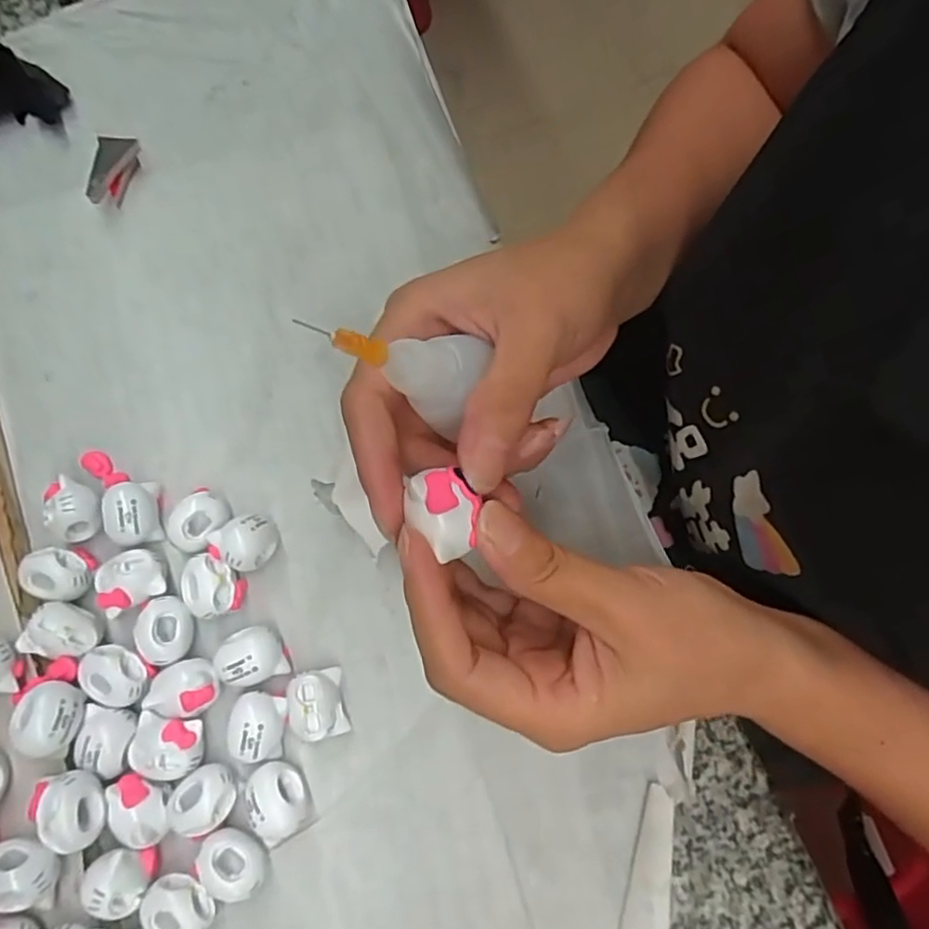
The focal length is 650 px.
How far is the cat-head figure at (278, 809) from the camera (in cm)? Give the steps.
Edges: (255, 769), (296, 833)
True size ≈ 2.8 cm
Apparent size = √((296 - 255)² + (833 - 769)²) = 76 px
Depth = focal length · true size / apparent size = 650 · 2.8 / 76 = 23.9 cm
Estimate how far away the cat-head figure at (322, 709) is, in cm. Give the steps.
Edges: (309, 670), (321, 740)
True size ≈ 2.7 cm
Apparent size = √((321 - 309)² + (740 - 670)²) = 71 px
Depth = focal length · true size / apparent size = 650 · 2.7 / 71 = 24.7 cm
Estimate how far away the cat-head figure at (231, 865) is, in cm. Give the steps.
Edges: (231, 827), (231, 903)
True size ≈ 2.7 cm
Apparent size = 903 - 827 = 76 px
Depth = focal length · true size / apparent size = 650 · 2.7 / 76 = 23.1 cm
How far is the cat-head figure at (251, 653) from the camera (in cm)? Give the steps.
Edges: (214, 670), (283, 645)
True size ≈ 2.8 cm
Apparent size = √((283 - 214)² + (670 - 645)²) = 73 px
Depth = focal length · true size / apparent size = 650 · 2.8 / 73 = 24.9 cm
